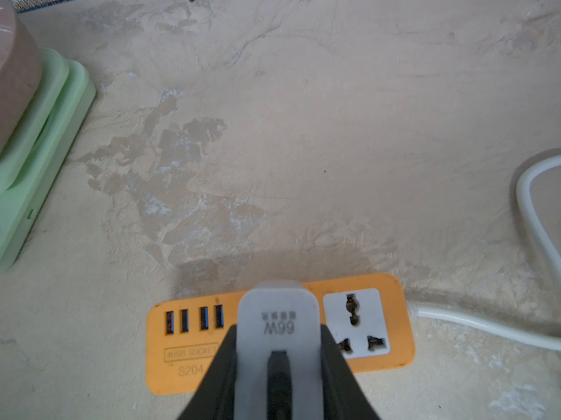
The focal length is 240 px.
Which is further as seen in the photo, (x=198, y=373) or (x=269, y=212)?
(x=269, y=212)

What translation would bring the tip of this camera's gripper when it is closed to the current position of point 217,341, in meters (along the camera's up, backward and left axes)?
(-0.024, -0.048, 0.039)

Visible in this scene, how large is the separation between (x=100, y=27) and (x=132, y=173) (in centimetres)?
16.8

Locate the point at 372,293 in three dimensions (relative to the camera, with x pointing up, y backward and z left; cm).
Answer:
(-4.7, -14.2, -5.5)

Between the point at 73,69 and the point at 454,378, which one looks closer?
the point at 454,378

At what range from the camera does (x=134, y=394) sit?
0.170 meters

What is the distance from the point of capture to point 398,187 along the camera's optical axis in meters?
0.189

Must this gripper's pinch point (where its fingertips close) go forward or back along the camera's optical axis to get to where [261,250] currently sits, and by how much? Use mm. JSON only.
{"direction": "forward", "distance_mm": 90}

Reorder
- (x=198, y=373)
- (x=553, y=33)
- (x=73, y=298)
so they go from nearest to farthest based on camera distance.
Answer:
(x=198, y=373) → (x=73, y=298) → (x=553, y=33)

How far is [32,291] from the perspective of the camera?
0.193 metres

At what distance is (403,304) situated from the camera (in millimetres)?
140

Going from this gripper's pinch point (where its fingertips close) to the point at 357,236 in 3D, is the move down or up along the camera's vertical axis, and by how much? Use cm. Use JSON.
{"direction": "up", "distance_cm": 3.1}

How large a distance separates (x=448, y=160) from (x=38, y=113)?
330 mm

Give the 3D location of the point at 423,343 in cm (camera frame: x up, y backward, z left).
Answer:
(-8.6, -16.4, -9.9)

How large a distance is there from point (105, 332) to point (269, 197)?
158mm

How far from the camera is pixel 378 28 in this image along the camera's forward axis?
22.6cm

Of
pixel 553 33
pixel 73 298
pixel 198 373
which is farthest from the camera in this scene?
pixel 553 33

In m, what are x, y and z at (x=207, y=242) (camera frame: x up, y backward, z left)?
(-0.024, -0.191, 0.059)

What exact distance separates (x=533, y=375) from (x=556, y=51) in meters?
0.251

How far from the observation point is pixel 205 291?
0.599 feet

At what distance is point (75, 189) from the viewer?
0.689 feet

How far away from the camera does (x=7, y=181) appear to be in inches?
7.06

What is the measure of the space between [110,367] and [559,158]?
0.372 metres

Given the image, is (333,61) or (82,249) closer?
(82,249)

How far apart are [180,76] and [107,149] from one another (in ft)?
0.306

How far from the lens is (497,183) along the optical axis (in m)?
0.184

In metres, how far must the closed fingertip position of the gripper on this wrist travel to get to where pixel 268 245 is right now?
0.094
